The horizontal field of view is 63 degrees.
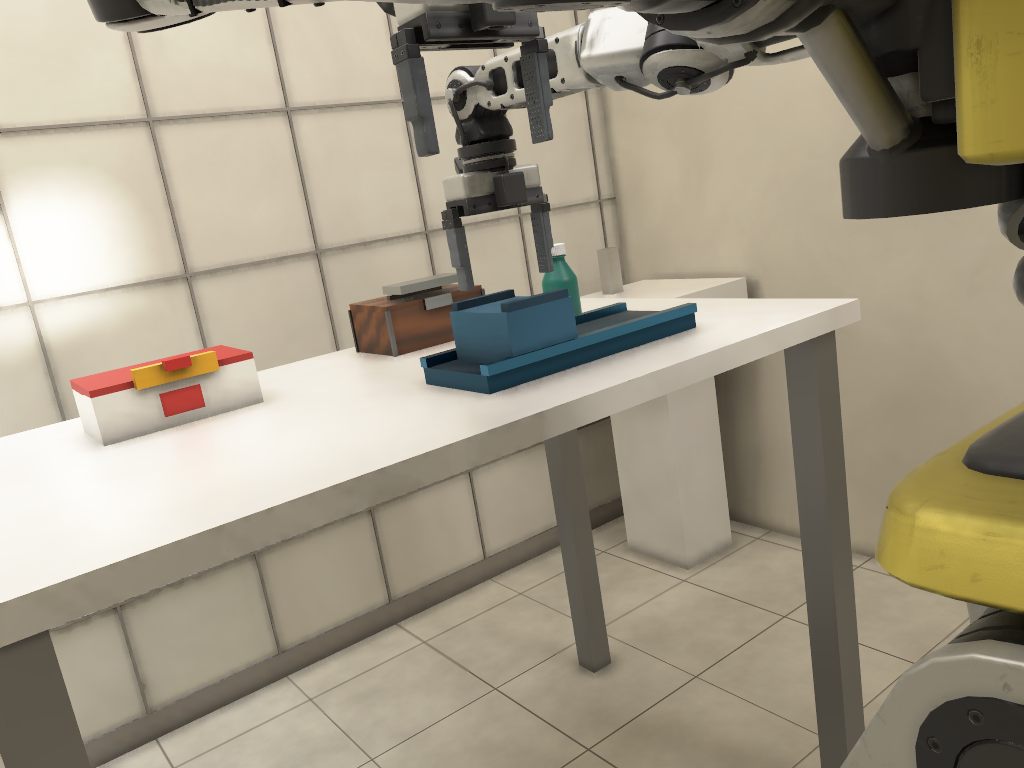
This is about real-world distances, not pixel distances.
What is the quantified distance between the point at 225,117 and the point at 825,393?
4.460 feet

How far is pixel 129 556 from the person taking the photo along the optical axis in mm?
613

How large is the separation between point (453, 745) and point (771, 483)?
1.14 meters

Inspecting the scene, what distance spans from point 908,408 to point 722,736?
2.862 feet

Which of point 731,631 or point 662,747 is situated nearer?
point 662,747

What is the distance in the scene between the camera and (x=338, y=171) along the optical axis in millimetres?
1951

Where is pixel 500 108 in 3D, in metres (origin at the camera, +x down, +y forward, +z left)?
(-0.303, 0.915, 0.013)

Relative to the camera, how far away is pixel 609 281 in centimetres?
220.0

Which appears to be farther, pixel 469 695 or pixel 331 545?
pixel 331 545

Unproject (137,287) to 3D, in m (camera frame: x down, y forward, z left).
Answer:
(-0.199, 1.712, 0.771)

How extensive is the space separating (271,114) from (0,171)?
0.55 metres

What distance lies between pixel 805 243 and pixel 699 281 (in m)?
0.29

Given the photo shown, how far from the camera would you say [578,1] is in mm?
293

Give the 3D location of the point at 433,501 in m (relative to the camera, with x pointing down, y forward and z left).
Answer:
(0.309, 2.183, 0.206)

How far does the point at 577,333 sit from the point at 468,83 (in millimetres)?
353

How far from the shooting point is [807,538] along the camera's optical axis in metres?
1.23

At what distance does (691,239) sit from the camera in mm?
2278

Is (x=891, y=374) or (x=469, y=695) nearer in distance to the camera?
(x=469, y=695)

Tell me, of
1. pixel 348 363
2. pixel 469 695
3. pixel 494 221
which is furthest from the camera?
pixel 494 221

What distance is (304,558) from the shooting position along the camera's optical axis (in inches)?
77.99

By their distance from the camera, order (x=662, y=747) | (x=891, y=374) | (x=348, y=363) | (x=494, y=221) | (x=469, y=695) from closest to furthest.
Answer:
(x=348, y=363)
(x=662, y=747)
(x=469, y=695)
(x=891, y=374)
(x=494, y=221)

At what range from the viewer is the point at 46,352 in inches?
63.74

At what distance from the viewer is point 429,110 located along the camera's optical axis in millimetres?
662
